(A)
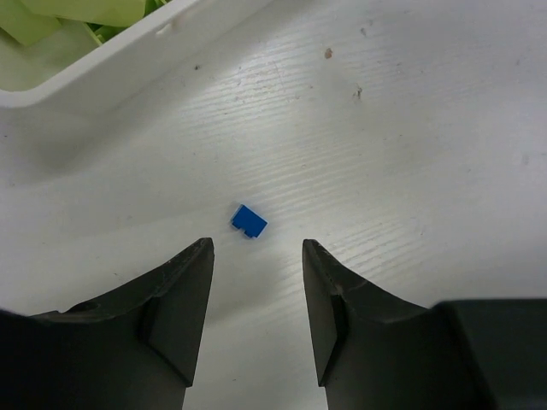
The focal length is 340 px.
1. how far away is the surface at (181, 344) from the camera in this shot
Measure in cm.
Approx. 9.8 cm
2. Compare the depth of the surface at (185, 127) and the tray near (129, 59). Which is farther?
The surface at (185, 127)
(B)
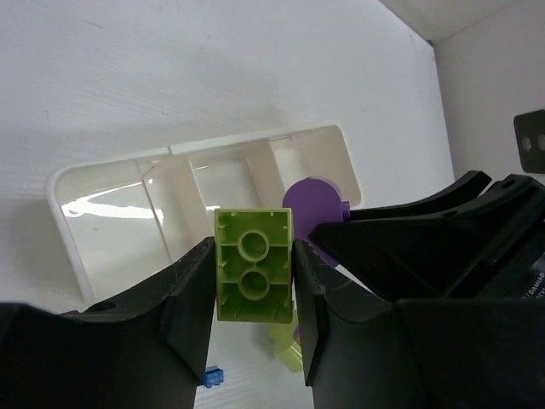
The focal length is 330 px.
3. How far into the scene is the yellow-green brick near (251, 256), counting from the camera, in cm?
Approx. 13.4 cm
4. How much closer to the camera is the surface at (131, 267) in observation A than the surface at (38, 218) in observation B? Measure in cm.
4.9 cm
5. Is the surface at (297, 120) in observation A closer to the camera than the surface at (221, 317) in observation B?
No
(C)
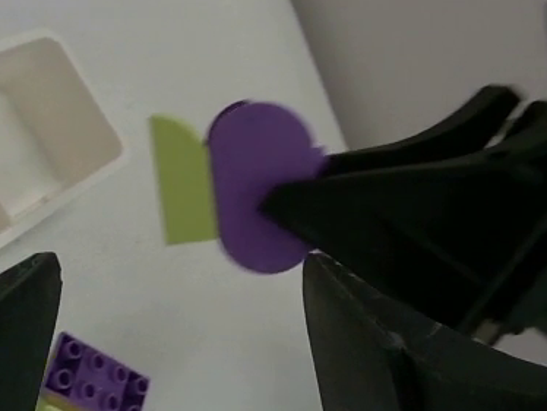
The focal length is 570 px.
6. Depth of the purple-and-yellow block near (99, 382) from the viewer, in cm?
Approx. 29.5 cm
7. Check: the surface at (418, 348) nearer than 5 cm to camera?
No
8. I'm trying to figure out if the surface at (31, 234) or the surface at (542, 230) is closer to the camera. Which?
The surface at (542, 230)
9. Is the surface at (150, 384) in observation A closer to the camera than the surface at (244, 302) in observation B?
Yes
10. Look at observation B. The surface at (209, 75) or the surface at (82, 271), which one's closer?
The surface at (82, 271)
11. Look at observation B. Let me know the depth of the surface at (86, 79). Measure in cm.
Approx. 24.8 cm
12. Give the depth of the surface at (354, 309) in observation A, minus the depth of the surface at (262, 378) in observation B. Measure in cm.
-23.6 cm
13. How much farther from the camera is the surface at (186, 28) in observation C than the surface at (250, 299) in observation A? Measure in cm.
38.4 cm
